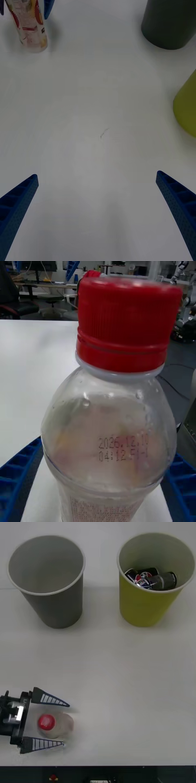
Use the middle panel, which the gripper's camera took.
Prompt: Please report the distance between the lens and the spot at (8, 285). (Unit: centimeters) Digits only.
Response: 233.1

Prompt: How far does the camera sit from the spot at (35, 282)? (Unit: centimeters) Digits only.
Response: 290.1

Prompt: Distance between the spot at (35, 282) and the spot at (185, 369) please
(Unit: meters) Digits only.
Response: 2.973

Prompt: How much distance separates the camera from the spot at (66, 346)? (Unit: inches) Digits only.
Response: 20.3

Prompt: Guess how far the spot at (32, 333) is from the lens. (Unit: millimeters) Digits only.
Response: 592

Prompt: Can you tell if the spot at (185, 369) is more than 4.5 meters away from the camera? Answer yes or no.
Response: no

